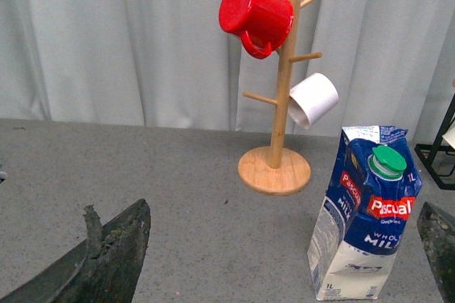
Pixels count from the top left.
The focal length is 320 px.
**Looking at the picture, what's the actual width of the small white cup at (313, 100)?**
87 mm

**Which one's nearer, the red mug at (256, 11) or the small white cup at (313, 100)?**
the red mug

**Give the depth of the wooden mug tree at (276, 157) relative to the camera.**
562 mm

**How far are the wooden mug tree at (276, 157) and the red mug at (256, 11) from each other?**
258 mm

